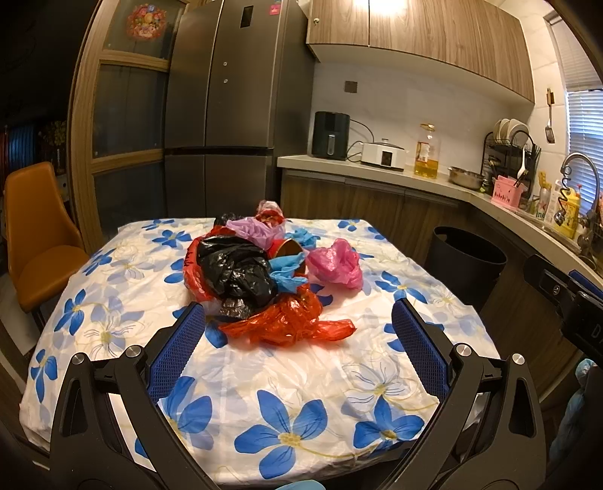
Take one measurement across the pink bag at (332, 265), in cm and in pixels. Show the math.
True size ≈ 8.4 cm
Endpoints: (308, 269), (359, 262)
Size in the image = √((359 - 308)² + (269 - 262)²) = 51 px
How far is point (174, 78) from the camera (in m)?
0.940
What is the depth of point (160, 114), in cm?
110.3
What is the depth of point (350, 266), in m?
0.358
